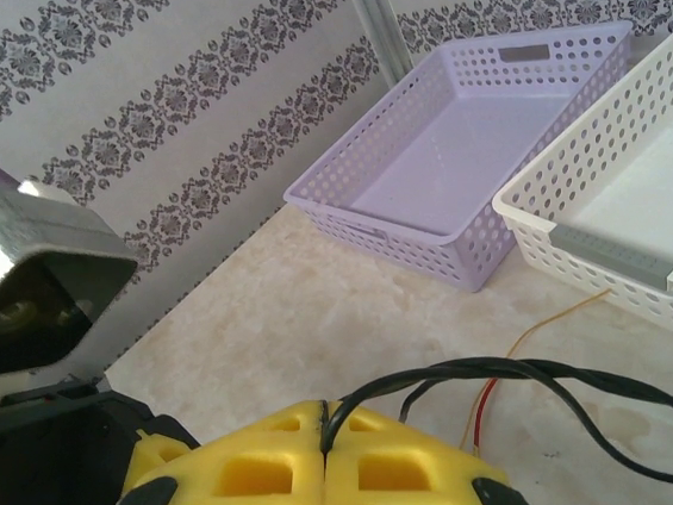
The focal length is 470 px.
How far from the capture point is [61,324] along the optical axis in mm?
131

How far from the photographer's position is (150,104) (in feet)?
2.042

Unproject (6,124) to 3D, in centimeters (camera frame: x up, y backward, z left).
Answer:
(15.0, -53.3, 38.7)

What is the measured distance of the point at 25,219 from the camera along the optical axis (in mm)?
107

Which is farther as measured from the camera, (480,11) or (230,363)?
(480,11)

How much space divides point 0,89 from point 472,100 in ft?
1.968

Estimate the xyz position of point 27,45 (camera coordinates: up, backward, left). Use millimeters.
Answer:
(239, -524, 356)

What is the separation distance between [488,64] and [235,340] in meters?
0.484

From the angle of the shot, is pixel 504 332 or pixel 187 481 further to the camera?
pixel 504 332

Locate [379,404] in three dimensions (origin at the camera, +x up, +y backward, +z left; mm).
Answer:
(-128, -397, -36)

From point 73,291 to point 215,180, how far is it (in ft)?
1.988

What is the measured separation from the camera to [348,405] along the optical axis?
0.085 metres

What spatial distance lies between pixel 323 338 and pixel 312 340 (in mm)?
14

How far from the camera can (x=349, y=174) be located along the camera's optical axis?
0.611 metres

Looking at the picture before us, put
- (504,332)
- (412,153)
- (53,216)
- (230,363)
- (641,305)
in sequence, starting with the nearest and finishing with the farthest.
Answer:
(53,216) < (641,305) < (504,332) < (230,363) < (412,153)

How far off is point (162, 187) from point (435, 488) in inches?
26.25

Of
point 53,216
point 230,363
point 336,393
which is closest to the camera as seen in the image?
point 53,216

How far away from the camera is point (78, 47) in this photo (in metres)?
0.554

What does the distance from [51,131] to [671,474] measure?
0.676 meters

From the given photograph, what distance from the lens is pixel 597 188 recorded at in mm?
443

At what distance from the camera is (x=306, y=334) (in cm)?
49.6

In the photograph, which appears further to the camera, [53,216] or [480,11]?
[480,11]

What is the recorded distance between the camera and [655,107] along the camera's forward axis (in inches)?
17.57
